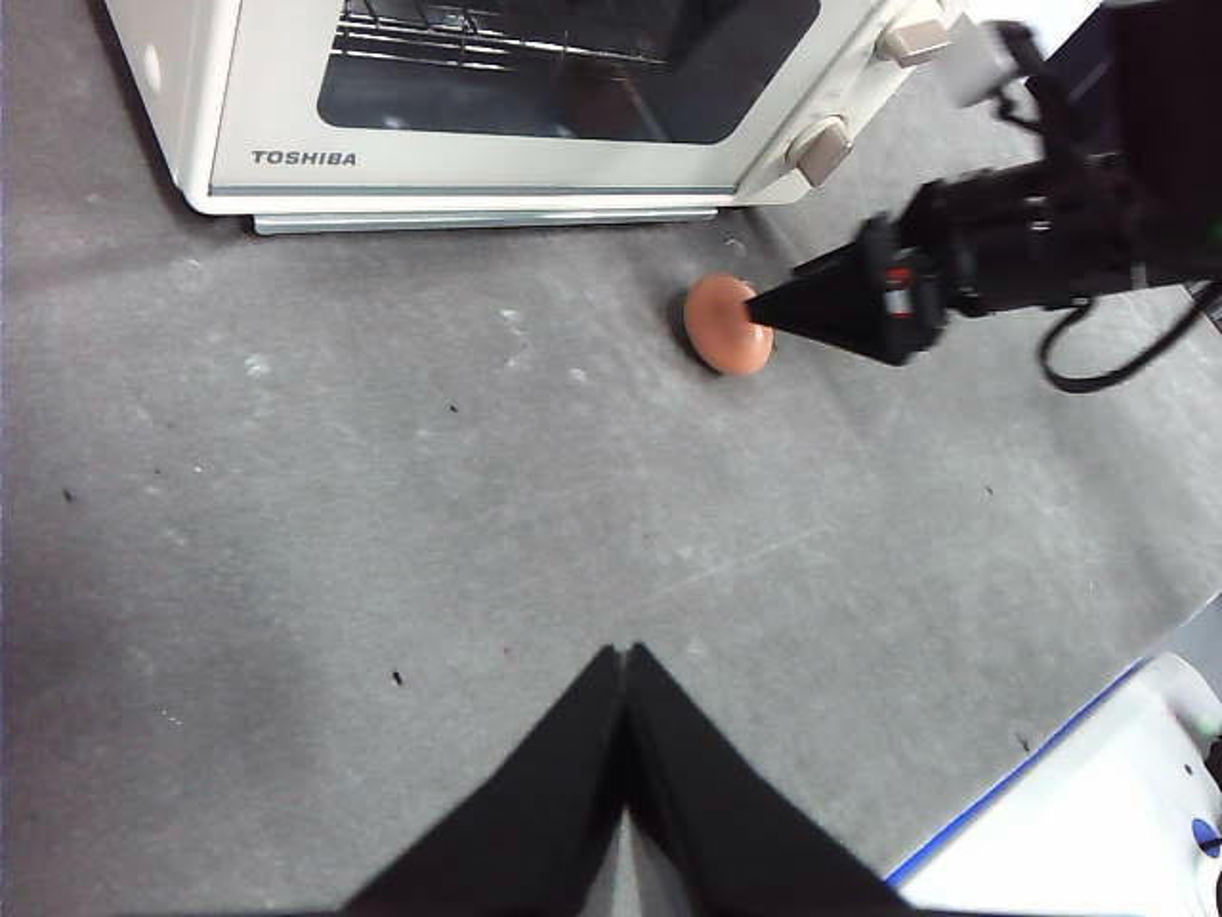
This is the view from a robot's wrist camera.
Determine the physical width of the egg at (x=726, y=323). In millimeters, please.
Approx. 34 mm.
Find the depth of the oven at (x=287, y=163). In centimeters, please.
Approx. 33.9 cm.
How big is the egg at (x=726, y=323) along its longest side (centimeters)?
Approx. 5.9 cm.
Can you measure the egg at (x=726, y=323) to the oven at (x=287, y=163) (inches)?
Approx. 8.9 in.
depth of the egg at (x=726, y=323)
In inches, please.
Approx. 18.1 in.
